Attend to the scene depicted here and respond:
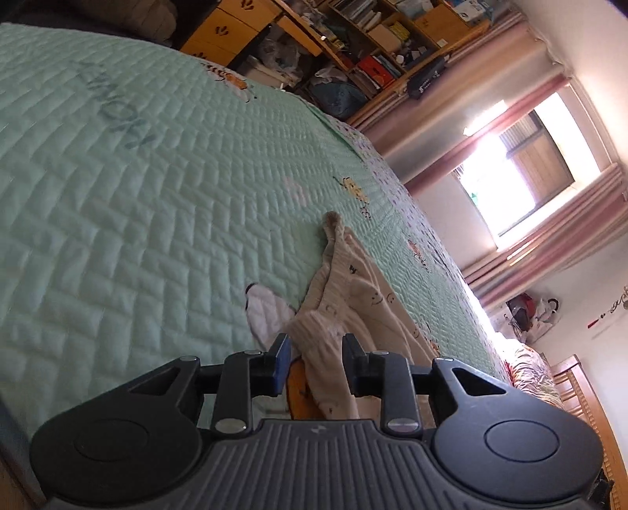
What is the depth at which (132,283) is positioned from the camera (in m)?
0.13

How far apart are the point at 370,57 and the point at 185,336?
87.56 inches

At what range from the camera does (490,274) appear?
7.390 ft

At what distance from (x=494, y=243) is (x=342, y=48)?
6.683ft

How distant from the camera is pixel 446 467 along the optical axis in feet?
0.16

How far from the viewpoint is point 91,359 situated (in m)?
0.09

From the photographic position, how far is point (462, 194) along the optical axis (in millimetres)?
2229

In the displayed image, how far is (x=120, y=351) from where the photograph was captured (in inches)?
4.21

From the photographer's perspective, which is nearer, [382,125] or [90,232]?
[90,232]

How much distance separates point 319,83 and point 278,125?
5.851 ft

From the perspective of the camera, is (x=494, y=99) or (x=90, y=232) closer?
(x=90, y=232)

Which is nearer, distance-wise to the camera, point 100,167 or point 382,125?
point 100,167

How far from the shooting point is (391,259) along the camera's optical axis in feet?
1.72

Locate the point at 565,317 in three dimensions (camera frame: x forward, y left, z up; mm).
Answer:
(1953, -2260, -418)

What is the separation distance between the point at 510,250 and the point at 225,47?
2.50 metres

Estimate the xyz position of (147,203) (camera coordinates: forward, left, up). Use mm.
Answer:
(159, 107, 43)

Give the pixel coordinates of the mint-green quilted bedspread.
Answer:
(156, 195)

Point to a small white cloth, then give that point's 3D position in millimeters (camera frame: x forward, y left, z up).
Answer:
(353, 301), at (252, -30, -25)

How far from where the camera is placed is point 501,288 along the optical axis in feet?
7.24

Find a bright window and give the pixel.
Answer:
[522, 176]
